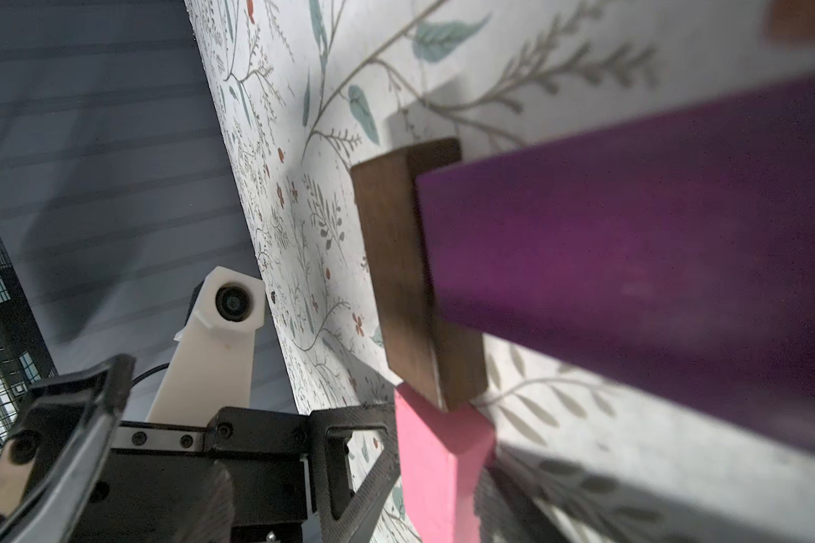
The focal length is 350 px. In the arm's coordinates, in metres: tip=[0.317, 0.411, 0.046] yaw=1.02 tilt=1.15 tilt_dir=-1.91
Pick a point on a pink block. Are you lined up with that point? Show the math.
Pink block: at (444, 442)
Where the gripper would land if lowered straight down: (465, 432)
Error right in the picture ≈ 0.005 m, ignoring height (the point only appears left of the landing spot because of the viewpoint)
Error up in the picture ≈ 0.013 m, ignoring height (the point only appears below the landing spot because of the viewpoint)
Picture right, in the arm's axes = (cos(yaw), sin(yaw)) = (cos(1.02), sin(1.02)) = (0.523, 0.852)
Picture up, in the arm's axes = (-sin(yaw), cos(yaw)) = (-0.852, 0.523)
Move = error right * picture right + error up * picture up = 0.005 * (0.523, 0.852) + 0.013 * (-0.852, 0.523) = (-0.008, 0.011) m
Goal = tip + move = (0.317, 0.411) + (-0.008, 0.011) = (0.309, 0.422) m
Distance to move = sqrt((-0.008)^2 + 0.011^2) = 0.014 m
Lined up (within 0.02 m)? 0.014 < 0.02, so yes
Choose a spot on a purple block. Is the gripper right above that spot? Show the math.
Purple block: at (657, 249)
Where the gripper would land if lowered straight down: (465, 432)
Error right in the picture ≈ 0.026 m
Error up in the picture ≈ 0.080 m
Picture right, in the arm's axes = (cos(yaw), sin(yaw)) = (cos(1.02), sin(1.02)) = (0.523, 0.852)
Picture up, in the arm's axes = (-sin(yaw), cos(yaw)) = (-0.852, 0.523)
Move = error right * picture right + error up * picture up = 0.026 * (0.523, 0.852) + 0.080 * (-0.852, 0.523) = (-0.055, 0.064) m
Goal = tip + move = (0.317, 0.411) + (-0.055, 0.064) = (0.262, 0.475) m
Distance to move = sqrt((-0.055)^2 + 0.064^2) = 0.084 m
Lined up (within 0.02 m)? 0.084 >= 0.02, so no
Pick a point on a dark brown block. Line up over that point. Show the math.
Dark brown block: at (433, 350)
Where the gripper would land if lowered straight down: (465, 432)
Error right in the picture ≈ -0.004 m
Error up in the picture ≈ 0.036 m
Picture right, in the arm's axes = (cos(yaw), sin(yaw)) = (cos(1.02), sin(1.02)) = (0.523, 0.852)
Picture up, in the arm's axes = (-sin(yaw), cos(yaw)) = (-0.852, 0.523)
Move = error right * picture right + error up * picture up = -0.004 * (0.523, 0.852) + 0.036 * (-0.852, 0.523) = (-0.033, 0.015) m
Goal = tip + move = (0.317, 0.411) + (-0.033, 0.015) = (0.284, 0.426) m
Distance to move = sqrt((-0.033)^2 + 0.015^2) = 0.036 m
Lined up before moving (within 0.02 m)? 0.036 >= 0.02, so no
